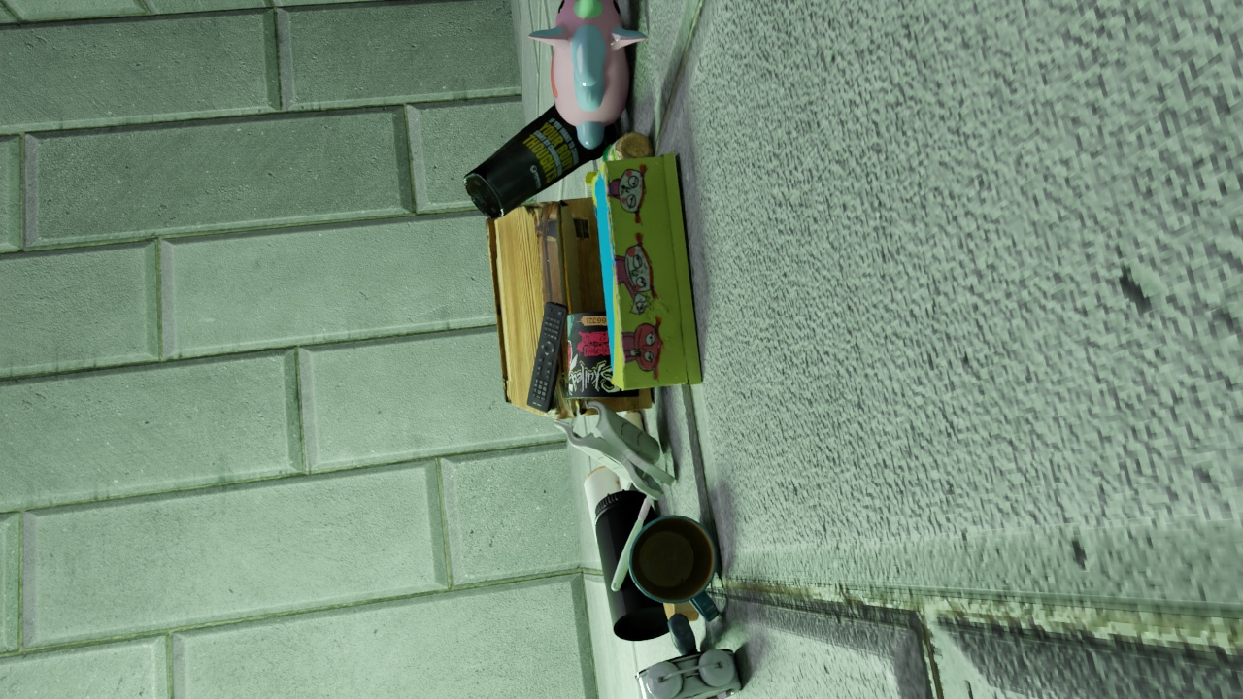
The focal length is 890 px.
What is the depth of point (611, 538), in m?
1.13
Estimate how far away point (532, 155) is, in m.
1.09
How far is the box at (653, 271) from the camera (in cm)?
88.0
